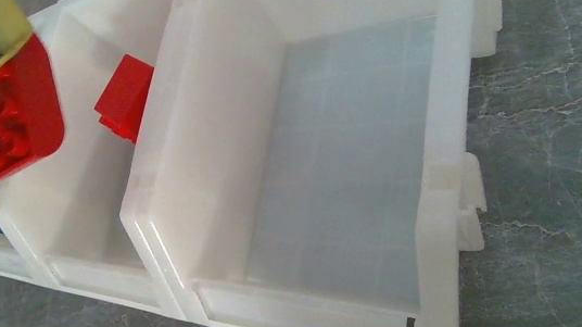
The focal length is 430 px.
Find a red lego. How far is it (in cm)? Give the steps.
Pixel: (119, 107)
Edge pixels: (112, 130), (145, 63)
Size in pixels = √((145 − 112)² + (130 − 63)²) = 75 px
True size ≈ 4.2 cm
Depth = focal length × true size ÷ size in pixels = 430 × 4.2 ÷ 75 = 24.1 cm
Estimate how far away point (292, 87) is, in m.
0.244
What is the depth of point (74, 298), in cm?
31.2
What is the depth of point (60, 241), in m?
0.271
